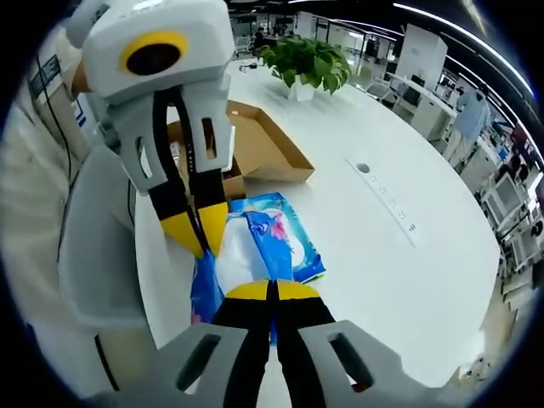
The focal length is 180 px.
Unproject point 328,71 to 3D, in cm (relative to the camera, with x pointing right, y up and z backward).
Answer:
(19.9, 46.3, -50.0)

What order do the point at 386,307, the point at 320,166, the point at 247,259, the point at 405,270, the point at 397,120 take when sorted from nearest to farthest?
the point at 247,259, the point at 386,307, the point at 405,270, the point at 320,166, the point at 397,120

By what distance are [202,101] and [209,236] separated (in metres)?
0.090

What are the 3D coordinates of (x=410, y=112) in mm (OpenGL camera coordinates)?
(3038, 1953, -2740)

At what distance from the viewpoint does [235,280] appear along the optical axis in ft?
0.411

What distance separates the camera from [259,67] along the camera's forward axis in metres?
1.075

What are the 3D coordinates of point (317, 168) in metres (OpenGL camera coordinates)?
(0.111, 0.080, -0.436)

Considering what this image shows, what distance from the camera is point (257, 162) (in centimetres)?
34.8

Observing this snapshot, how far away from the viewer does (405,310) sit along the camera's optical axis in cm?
23.0

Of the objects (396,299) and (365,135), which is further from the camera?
(365,135)

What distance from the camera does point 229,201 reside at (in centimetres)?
30.5

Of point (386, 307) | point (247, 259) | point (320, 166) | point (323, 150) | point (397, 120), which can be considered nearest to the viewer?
point (247, 259)

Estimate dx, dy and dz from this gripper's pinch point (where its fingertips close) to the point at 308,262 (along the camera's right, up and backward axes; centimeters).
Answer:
(4.3, -4.0, -13.5)

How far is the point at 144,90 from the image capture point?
63 millimetres

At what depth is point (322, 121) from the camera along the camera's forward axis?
22.96 inches

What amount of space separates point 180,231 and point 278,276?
0.083 m

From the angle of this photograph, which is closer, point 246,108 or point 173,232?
point 173,232

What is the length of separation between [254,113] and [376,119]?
54.9 cm

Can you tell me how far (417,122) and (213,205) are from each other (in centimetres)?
324.4

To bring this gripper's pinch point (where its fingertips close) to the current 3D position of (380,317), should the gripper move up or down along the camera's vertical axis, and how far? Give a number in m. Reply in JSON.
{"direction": "down", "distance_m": 0.158}

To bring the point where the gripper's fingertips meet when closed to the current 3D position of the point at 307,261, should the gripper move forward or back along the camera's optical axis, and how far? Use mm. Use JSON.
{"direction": "forward", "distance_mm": 136}

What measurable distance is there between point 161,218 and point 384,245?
38.4 centimetres

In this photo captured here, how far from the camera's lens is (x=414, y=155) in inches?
20.21

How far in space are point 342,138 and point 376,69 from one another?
5.037 metres

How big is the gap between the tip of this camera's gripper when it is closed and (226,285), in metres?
0.047

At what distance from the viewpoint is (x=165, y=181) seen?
3.77 inches

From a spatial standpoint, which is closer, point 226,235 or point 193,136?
point 193,136
